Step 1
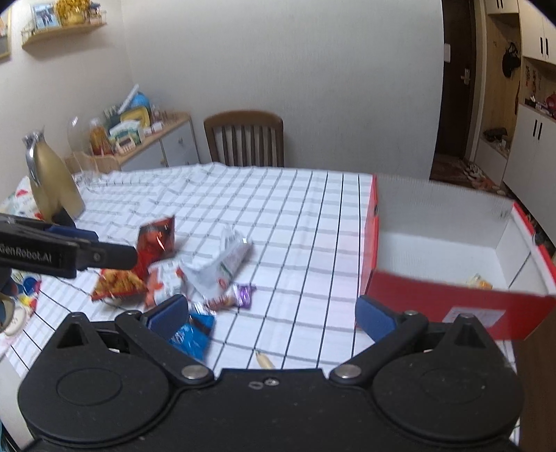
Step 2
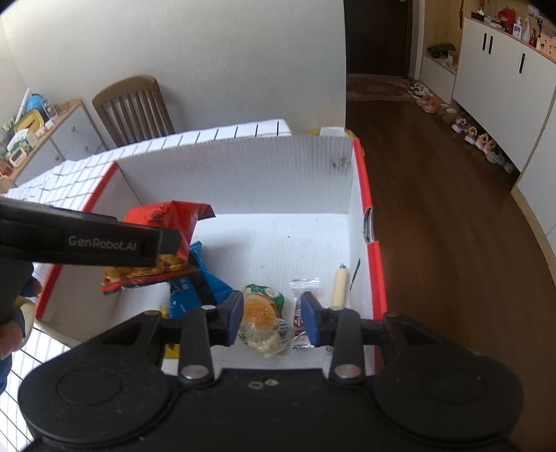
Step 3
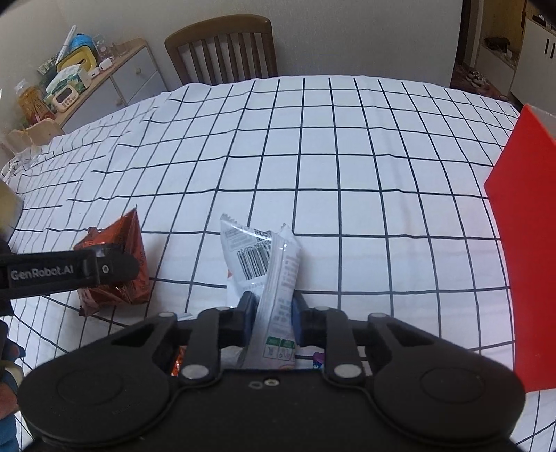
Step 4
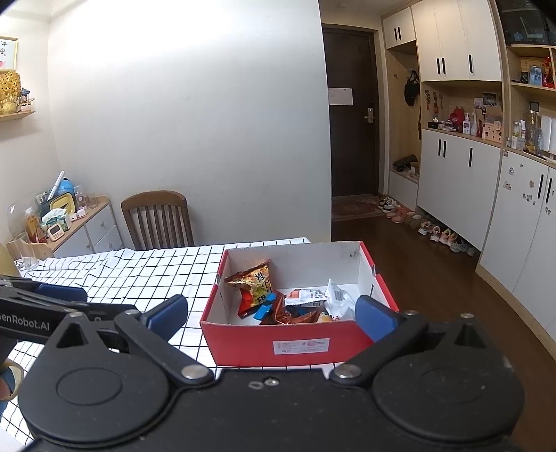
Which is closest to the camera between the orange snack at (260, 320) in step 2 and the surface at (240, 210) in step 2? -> Pretty sure it's the orange snack at (260, 320) in step 2.
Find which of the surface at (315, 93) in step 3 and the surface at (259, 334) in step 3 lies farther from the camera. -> I'd go with the surface at (315, 93) in step 3.
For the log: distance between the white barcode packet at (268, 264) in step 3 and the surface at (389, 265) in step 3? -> Roughly 9 centimeters in a straight line.
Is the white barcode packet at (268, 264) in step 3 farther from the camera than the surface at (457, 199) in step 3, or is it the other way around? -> The surface at (457, 199) in step 3, it's more distant.
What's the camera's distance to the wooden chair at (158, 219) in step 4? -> Close to 124 centimeters.
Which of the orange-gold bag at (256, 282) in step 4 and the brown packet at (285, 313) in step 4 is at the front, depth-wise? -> The brown packet sits closer.
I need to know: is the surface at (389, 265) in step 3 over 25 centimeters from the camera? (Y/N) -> N
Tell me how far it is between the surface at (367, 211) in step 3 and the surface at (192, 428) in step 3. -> Roughly 18 centimeters.
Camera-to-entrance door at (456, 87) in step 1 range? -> About 174 centimeters from the camera.
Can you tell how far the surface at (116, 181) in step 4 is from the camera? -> Somewhere near 115 centimeters.
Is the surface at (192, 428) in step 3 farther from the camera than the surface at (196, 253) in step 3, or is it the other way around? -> The surface at (196, 253) in step 3 lies farther out.
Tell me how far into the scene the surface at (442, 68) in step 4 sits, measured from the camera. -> That's 131 centimeters.
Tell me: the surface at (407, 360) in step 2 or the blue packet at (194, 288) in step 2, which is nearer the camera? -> That's the surface at (407, 360) in step 2.
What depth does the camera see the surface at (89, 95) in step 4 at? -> I'd estimate 92 centimeters.
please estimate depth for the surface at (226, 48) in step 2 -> Roughly 77 centimeters.
